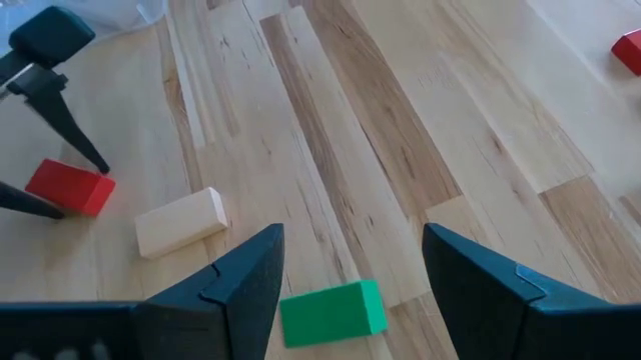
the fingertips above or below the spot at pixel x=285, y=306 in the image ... above
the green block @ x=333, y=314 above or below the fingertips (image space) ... below
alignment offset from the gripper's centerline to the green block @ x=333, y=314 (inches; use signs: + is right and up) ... 0, -3
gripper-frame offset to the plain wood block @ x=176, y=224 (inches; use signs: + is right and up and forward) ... -5, -2, 4
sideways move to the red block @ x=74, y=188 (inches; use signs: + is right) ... -8
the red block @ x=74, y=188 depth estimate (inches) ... 10
